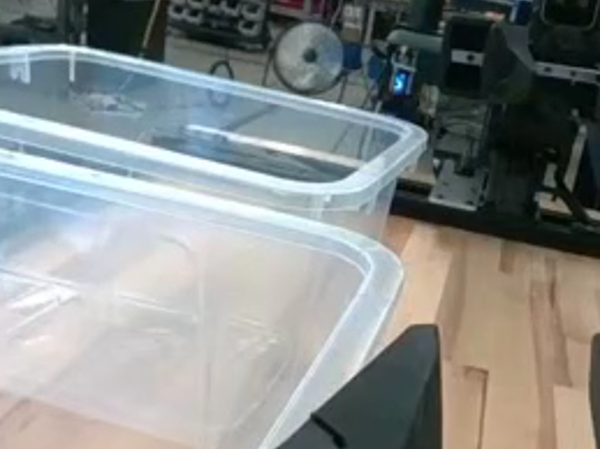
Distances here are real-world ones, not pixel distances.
What's the as-the-crow-flies distance from the spot at pixel (x=360, y=396) to the spot at pixel (x=211, y=17)?
=> 380.8 cm
Say how much deeper the spot at pixel (x=211, y=17) sits than the spot at pixel (x=485, y=306).
=> 323.8 cm
What's the 3D distance the spot at pixel (x=452, y=387) to the spot at pixel (x=422, y=216)?
=> 26.5 cm
Need the closer of the spot at pixel (x=360, y=396) and the spot at pixel (x=230, y=133) to the camera.
=> The spot at pixel (x=360, y=396)
Could you work out the distance between the spot at pixel (x=230, y=133) and the spot at pixel (x=582, y=364)?
=> 25.7 cm
Which of these is closer to the viewer: the spot at pixel (x=452, y=387) or the spot at pixel (x=422, y=216)?
=> The spot at pixel (x=452, y=387)
In this photo, does the spot at pixel (x=582, y=364) lie less than 20 cm from the point the shot was taken from? Answer yes or no.
=> No
